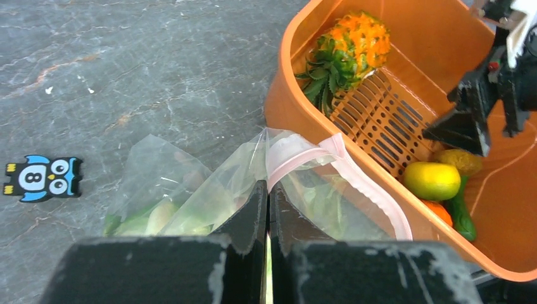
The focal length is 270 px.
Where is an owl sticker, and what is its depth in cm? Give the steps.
Position in the image: (45, 178)
Edge pixels: (41, 201), (43, 156)
Size in pixels = √((43 − 41)² + (201 − 156)²) = 45 px
True size ≈ 5.1 cm
Distance from the camera = focal length × true size ÷ size in pixels = 270 × 5.1 ÷ 45 = 30.6 cm
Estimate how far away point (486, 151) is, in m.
0.298
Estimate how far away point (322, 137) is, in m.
0.268
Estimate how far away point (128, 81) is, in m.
0.377
